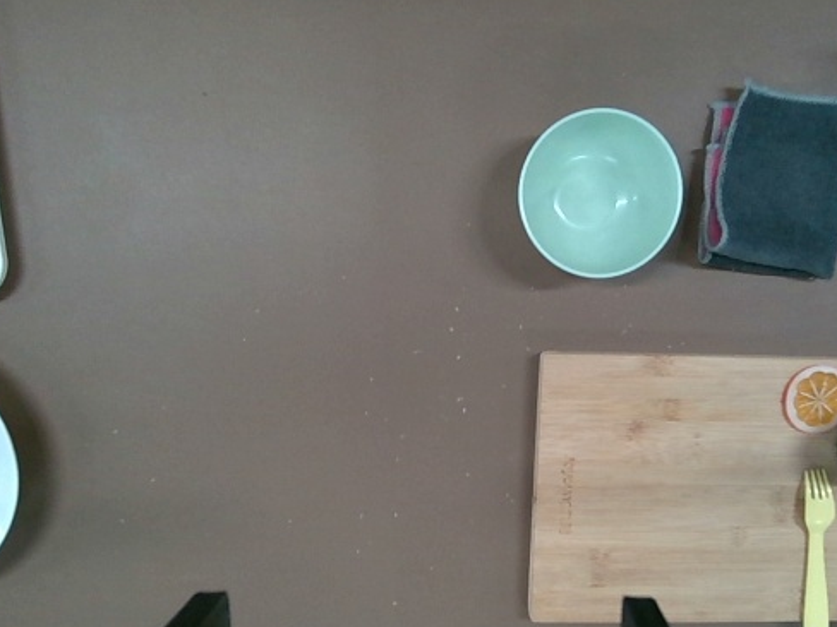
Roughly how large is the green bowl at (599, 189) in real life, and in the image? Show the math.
Physical span ≈ 12.3 cm
Edges: (600, 108), (600, 278)
Apparent span = 278 - 108 = 170 px
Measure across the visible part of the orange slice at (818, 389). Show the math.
Physical span ≈ 5.7 cm
Edges: (818, 365), (818, 432)
Apparent span = 432 - 365 = 67 px
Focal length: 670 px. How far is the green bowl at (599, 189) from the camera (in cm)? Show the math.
Distance from the camera = focal length · physical span / apparent span = 670 · 12.3 / 170 = 48.5 cm
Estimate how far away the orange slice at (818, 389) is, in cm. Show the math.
Distance from the camera = focal length · physical span / apparent span = 670 · 5.7 / 67 = 57.0 cm
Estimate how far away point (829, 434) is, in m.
0.562
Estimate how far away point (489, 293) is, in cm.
54.3
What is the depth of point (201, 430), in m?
0.552
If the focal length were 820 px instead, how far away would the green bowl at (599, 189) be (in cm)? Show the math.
Distance from the camera = focal length · physical span / apparent span = 820 · 12.3 / 170 = 59.3 cm
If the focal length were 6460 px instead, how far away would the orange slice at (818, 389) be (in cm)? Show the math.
Distance from the camera = focal length · physical span / apparent span = 6460 · 5.7 / 67 = 549.6 cm
